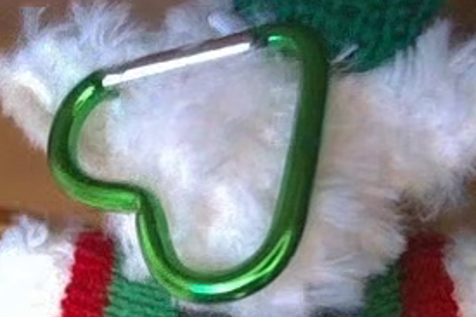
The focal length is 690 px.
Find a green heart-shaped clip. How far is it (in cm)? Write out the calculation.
Pixel: (199, 286)
Edge pixels: (172, 51), (239, 297)
Size in pixels = √((239 − 172)² + (297 − 51)²) = 255 px
True size ≈ 3.3 cm
Depth = focal length × true size ÷ size in pixels = 690 × 3.3 ÷ 255 = 8.9 cm
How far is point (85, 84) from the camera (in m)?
0.092
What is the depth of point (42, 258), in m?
0.104
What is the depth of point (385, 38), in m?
0.083
